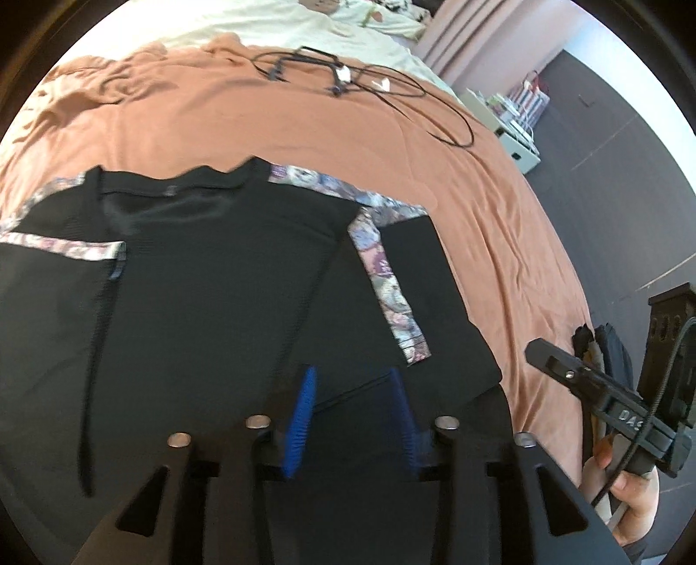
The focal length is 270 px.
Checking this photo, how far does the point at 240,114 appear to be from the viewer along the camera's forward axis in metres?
0.219

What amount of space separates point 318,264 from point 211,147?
0.162 meters

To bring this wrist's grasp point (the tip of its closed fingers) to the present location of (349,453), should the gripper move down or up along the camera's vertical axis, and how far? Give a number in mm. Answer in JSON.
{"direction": "down", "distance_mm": 66}

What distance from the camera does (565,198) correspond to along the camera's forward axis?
969mm

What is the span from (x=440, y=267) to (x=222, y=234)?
0.646 feet

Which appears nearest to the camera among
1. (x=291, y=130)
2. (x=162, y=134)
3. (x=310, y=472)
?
(x=310, y=472)

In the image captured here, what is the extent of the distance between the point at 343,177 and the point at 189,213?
153mm

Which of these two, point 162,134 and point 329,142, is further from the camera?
point 329,142

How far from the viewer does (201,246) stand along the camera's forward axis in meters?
0.172

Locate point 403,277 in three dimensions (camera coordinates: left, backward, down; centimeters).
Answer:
(-4.6, -22.5, -2.0)

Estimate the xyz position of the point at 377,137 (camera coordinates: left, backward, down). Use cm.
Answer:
(-3.5, -28.9, -20.5)

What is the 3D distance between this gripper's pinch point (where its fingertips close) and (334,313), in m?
0.066

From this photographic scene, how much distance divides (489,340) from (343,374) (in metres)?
0.172

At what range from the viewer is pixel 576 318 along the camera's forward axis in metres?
0.378

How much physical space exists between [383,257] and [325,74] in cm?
33.3

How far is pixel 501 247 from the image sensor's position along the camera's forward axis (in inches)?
12.82

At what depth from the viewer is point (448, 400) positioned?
0.641ft

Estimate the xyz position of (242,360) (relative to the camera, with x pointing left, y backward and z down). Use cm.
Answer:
(6.8, -15.6, 3.8)

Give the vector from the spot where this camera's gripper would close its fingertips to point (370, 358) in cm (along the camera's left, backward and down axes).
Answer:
(-1.5, -5.6, 0.6)

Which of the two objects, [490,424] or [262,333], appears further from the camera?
[490,424]

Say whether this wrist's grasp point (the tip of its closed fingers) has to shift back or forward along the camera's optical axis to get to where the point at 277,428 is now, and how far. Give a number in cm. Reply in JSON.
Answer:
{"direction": "back", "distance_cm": 5.7}

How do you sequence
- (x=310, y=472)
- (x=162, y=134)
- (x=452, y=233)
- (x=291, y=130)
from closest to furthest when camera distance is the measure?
(x=310, y=472), (x=162, y=134), (x=291, y=130), (x=452, y=233)

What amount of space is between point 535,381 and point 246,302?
322 millimetres

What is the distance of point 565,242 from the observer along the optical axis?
101.9 cm

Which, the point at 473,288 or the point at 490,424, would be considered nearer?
the point at 490,424

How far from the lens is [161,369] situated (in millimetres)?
133

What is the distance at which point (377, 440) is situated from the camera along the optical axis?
0.166 m
